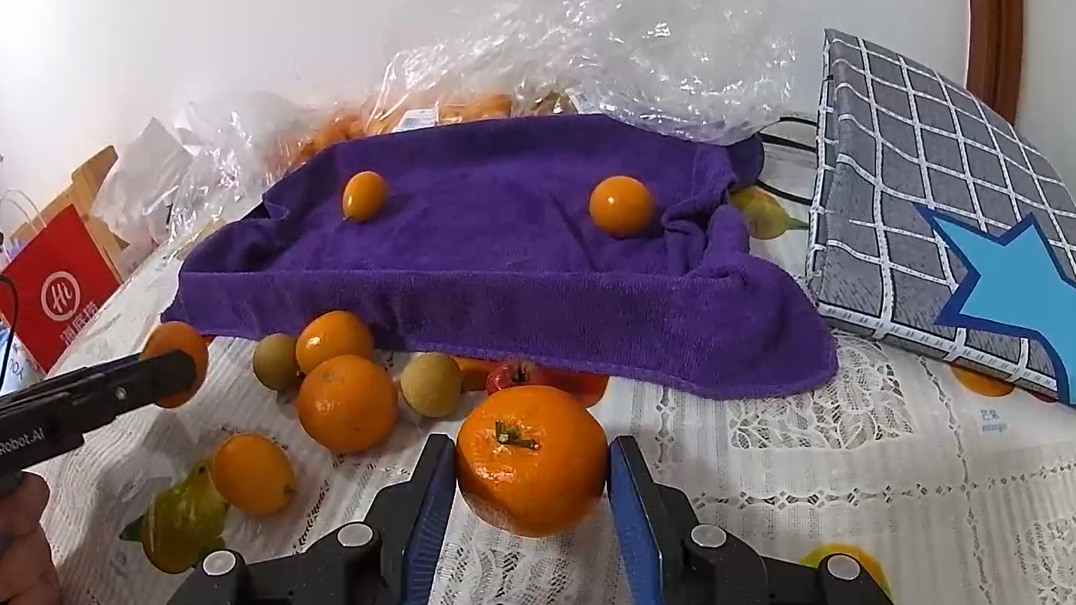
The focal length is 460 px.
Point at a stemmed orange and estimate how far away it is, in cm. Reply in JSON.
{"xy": [532, 457], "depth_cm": 10.2}
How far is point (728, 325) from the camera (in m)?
0.153
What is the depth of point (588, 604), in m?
0.117
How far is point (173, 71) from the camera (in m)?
0.519
